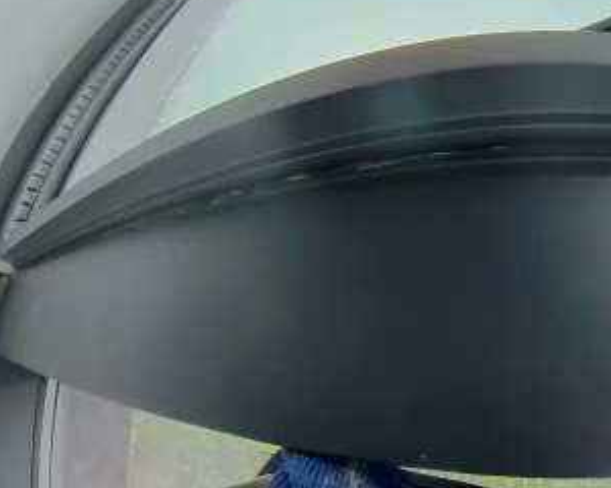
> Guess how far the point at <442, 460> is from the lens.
5.9 cm
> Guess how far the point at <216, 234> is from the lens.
11.0 cm
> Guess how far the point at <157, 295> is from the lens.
10.1 cm
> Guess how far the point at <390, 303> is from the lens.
8.2 cm
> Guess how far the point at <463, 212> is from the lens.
6.3 cm
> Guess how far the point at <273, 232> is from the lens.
10.1 cm
